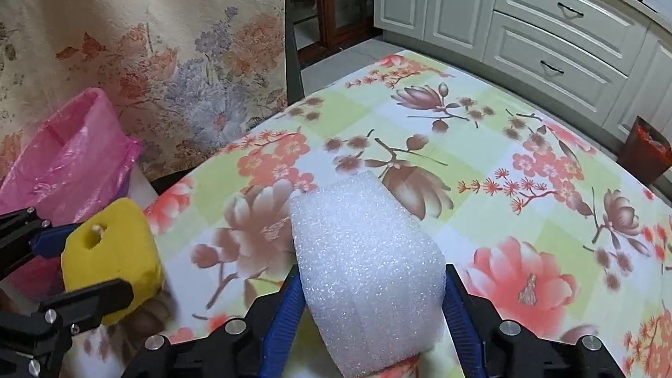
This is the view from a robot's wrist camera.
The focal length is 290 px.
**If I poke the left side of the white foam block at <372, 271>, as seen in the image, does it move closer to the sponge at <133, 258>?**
no

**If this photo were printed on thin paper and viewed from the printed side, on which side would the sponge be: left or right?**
left

